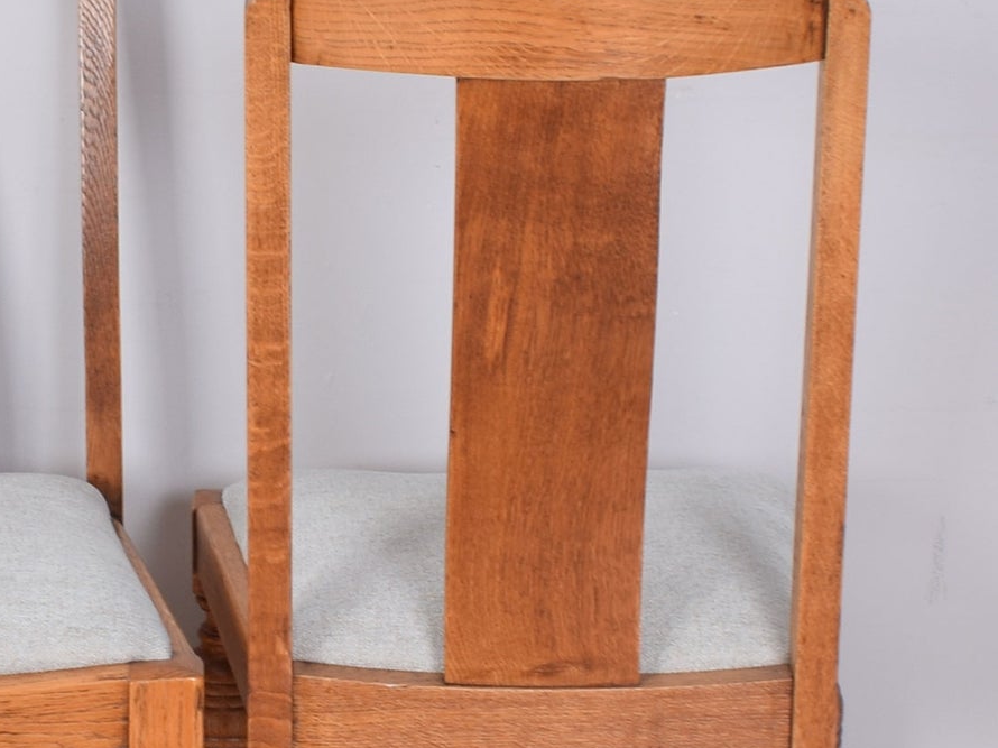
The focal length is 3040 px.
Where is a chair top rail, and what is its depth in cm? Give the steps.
Pixel: (561, 22)
Endpoints: (298, 22), (823, 22)
Apparent span = 823 - 298 = 525 px
Physical span ~ 32.2 cm
Depth = focal length * physical span / apparent span = 3040 * 32.2 / 525 = 186.5 cm
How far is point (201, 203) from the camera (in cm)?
241.4
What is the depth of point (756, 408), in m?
2.451
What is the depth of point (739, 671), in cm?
202.0
